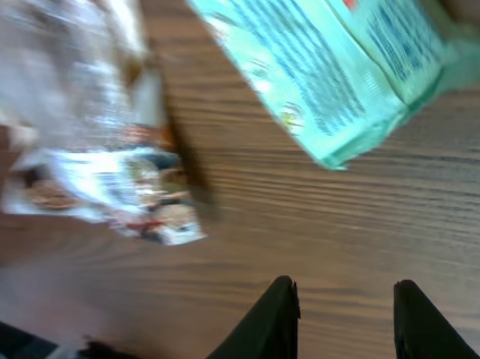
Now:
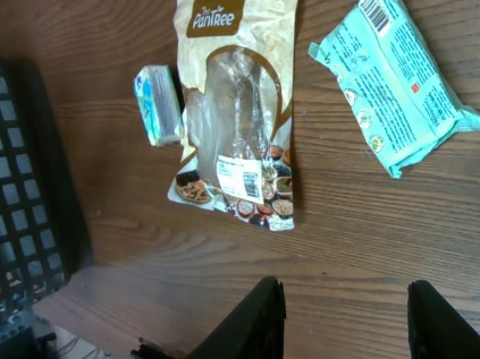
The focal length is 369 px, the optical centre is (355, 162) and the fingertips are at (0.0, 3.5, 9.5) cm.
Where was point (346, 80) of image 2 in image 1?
out of view
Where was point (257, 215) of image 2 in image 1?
[145, 227]
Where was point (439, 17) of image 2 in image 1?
out of view
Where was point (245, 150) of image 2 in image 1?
[82, 138]
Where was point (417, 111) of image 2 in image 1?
[359, 48]
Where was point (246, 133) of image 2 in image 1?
[77, 109]
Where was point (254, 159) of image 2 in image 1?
[105, 150]
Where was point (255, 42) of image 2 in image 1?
out of view
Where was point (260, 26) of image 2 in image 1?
out of view
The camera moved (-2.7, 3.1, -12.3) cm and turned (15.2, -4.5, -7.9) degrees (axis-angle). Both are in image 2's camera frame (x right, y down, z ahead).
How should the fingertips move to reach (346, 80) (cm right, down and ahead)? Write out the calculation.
Match in image 1: out of view, so can't triangulate
Depth ≈ 25.7 cm
Right of the camera = (x - centre x) × depth / focal length = (346 - 355) × 25.7 / 369 = -0.6 cm
Down from the camera = (y - centre y) × depth / focal length = (80 - 162) × 25.7 / 369 = -5.7 cm
Offset = (right, down, depth) - fingertips = (-0.6, -5.7, 25.7) - (0.0, 3.5, 9.5) = (-0.6, -9.2, 16.2) cm
Would the fingertips close on that exact spot? no
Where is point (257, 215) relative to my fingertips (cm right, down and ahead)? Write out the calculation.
Match in image 1: (145, 227)
Lens distortion: small
Without the rotation = (145, 227) rotated by (-15.2, 4.5, 7.9) degrees = (154, 300)
Parallax in x = 154 - 257 = -103 px
Pixels from centre = 154 - 355 = -201 px
Depth = (focal length × move right - pixels from centre × move ahead) / parallax = (369 × (-2.7) - (-201) × (-12.3)) / (-103) = (-996.3 - 2472.3) / (-103) = -3468.6 / (-103) = 33.7 cm
Right of the camera = (x - centre x) × depth / focal length = (257 - 355) × 33.7 / 369 = -9.0 cm
Down from the camera = (y - centre y) × depth / focal length = (215 - 162) × 33.7 / 369 = 4.8 cm
Offset = (right, down, depth) - fingertips = (-9.0, 4.8, 33.7) - (0.0, 3.5, 9.5) = (-9.0, 1.3, 24.2) cm
Would the fingertips close on that exact spot? no
